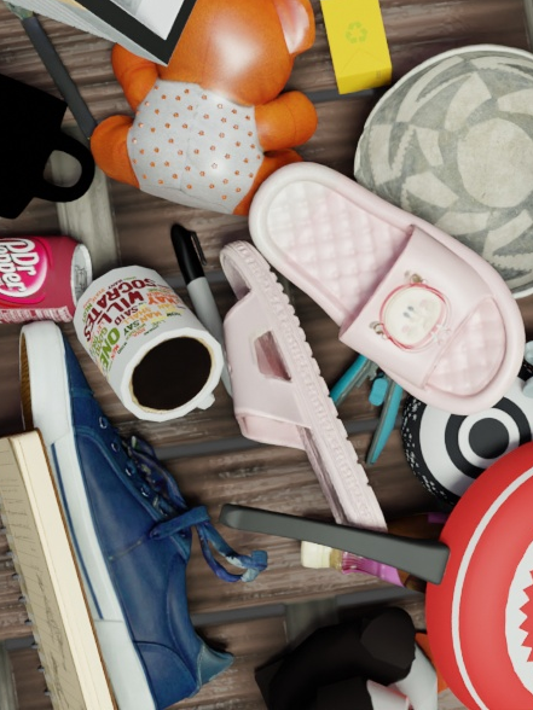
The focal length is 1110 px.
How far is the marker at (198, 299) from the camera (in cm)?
83.3
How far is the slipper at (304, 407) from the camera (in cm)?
77.5
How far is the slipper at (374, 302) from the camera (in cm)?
76.2
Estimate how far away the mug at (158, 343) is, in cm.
79.1
